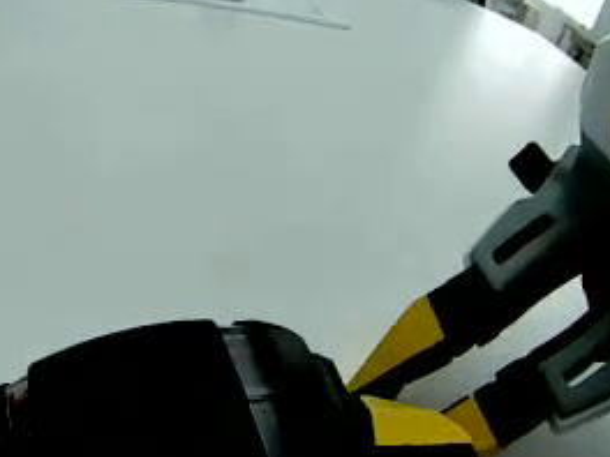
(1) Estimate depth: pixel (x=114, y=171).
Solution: I'd say 22.9 centimeters.
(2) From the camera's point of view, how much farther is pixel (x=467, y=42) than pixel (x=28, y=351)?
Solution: Roughly 67.4 centimeters.
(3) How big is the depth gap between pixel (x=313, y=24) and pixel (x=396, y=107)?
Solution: Depth difference is 10.4 centimeters.
